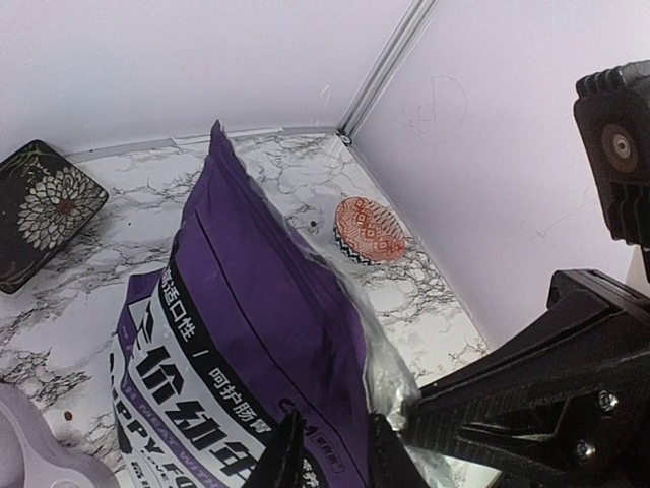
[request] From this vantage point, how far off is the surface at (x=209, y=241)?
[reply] ~13.2 centimetres
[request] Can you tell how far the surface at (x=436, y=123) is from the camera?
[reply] ~60.6 centimetres
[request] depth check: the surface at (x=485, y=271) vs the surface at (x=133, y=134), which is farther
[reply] the surface at (x=485, y=271)
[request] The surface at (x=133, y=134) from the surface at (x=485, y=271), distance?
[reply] ~66.5 centimetres
